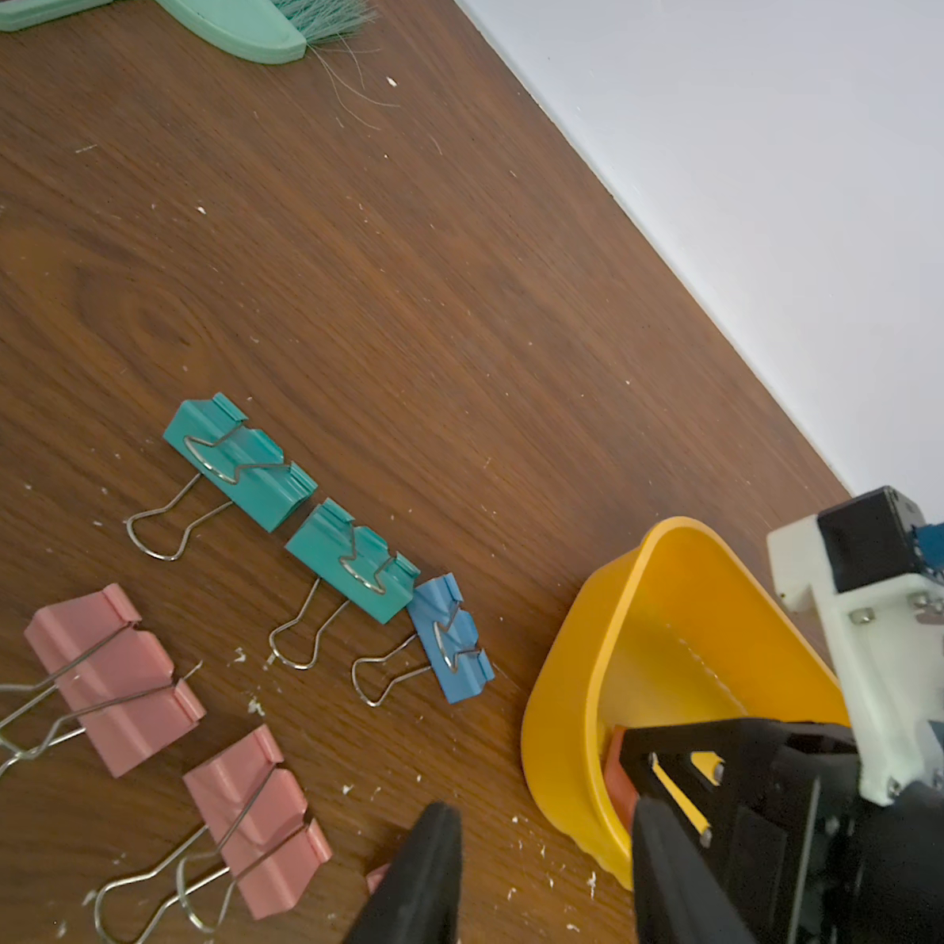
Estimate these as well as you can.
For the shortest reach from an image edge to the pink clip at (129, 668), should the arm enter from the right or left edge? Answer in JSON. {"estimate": "left"}
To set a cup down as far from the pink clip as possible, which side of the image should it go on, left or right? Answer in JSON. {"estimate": "right"}
